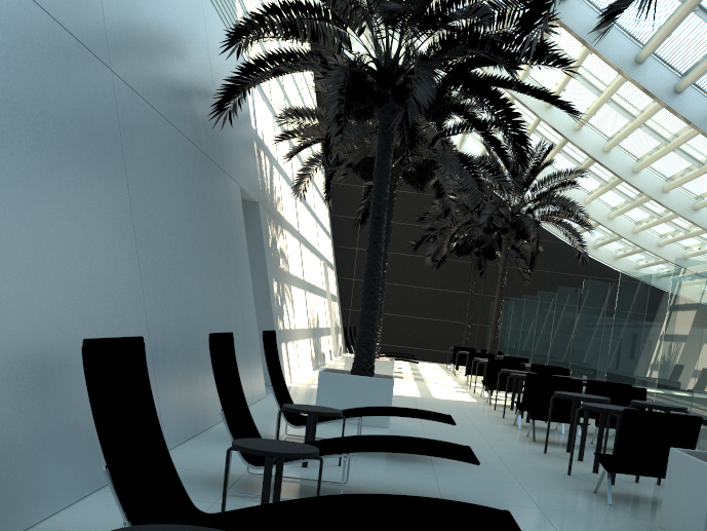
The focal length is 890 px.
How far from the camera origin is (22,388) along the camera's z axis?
522 centimetres

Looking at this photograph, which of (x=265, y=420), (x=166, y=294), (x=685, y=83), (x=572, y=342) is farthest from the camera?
(x=572, y=342)

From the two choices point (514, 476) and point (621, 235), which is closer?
point (514, 476)

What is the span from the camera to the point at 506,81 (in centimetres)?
1235

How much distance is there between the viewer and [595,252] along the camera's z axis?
1424 inches

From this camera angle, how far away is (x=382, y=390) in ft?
38.4

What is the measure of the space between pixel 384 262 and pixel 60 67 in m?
11.7

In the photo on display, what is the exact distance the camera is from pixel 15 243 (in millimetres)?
5517

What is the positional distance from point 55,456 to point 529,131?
23.6m

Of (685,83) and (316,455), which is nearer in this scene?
(316,455)

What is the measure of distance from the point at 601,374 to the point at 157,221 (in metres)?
10.5

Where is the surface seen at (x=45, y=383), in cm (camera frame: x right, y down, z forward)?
(-188, 73, 557)

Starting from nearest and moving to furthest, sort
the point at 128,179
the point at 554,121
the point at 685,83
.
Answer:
1. the point at 128,179
2. the point at 685,83
3. the point at 554,121

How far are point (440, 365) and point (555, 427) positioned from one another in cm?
2079

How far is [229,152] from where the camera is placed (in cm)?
1389

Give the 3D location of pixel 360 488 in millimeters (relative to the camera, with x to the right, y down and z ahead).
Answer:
(49, 1811, 7181)

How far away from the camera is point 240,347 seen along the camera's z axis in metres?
12.5

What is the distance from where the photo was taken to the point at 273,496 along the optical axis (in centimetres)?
594

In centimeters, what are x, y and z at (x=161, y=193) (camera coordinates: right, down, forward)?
(-188, -67, 930)

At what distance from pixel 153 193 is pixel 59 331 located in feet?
10.5

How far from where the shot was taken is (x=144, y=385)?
15.3ft

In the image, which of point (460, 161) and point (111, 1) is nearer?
point (111, 1)

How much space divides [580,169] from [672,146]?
420 cm
